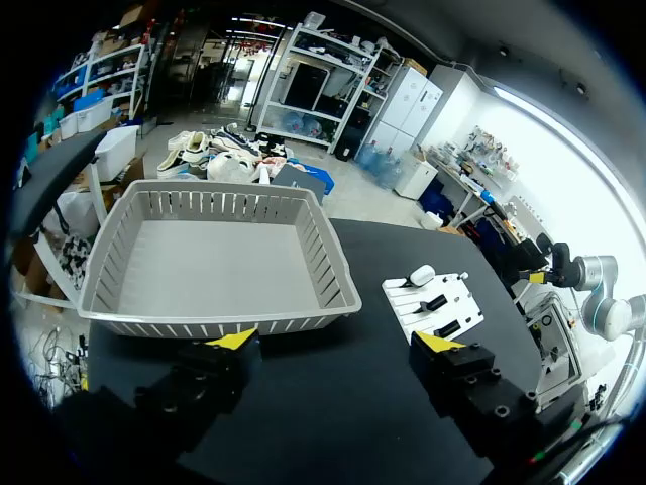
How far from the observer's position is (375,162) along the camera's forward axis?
2962 millimetres

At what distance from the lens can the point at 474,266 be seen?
2.168 feet

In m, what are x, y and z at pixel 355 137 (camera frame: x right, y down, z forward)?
(0.278, -1.813, 2.961)

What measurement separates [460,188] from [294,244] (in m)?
3.44

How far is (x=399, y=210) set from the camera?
8.501 ft

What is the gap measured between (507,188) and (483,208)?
768 millimetres

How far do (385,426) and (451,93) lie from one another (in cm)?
408.5

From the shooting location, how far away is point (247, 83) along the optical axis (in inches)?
99.21

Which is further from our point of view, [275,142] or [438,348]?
[275,142]

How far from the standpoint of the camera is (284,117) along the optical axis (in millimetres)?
2559

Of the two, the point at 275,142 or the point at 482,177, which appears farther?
the point at 482,177

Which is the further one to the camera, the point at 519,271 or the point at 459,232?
the point at 459,232

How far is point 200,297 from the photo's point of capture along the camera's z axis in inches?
9.55

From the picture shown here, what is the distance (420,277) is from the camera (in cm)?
38.4

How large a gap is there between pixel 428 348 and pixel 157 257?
1.178 feet

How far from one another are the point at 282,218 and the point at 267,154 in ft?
2.85

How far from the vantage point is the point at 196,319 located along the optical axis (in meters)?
0.16

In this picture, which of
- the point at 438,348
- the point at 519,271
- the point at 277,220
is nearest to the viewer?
the point at 438,348

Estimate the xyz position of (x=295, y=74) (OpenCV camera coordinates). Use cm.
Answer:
(-54.3, -229.1, 194.8)

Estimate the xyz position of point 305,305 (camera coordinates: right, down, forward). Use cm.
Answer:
(-4.8, 7.6, 30.8)

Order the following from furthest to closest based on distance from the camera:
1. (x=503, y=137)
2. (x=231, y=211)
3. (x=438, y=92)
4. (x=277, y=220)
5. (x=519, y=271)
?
1. (x=438, y=92)
2. (x=503, y=137)
3. (x=519, y=271)
4. (x=277, y=220)
5. (x=231, y=211)

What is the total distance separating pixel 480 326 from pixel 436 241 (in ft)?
1.01

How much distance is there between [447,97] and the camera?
2496 millimetres
